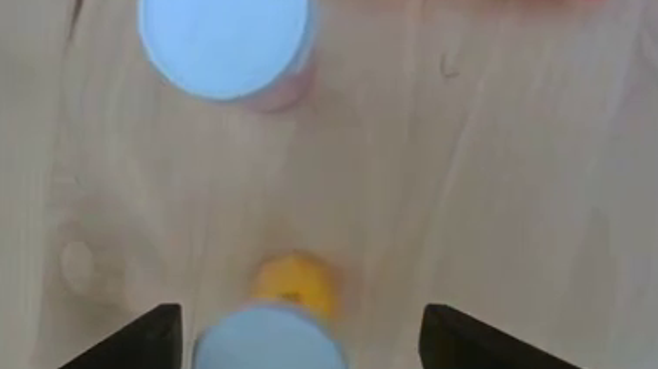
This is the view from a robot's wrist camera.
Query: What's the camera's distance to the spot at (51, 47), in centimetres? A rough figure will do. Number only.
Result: 17
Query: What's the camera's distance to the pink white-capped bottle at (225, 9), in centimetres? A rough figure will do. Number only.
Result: 9
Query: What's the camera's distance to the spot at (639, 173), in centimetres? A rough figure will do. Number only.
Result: 19
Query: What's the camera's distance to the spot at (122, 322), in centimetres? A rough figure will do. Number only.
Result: 17
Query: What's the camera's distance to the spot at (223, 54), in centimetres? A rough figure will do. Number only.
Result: 9
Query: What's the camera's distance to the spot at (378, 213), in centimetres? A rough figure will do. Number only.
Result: 18
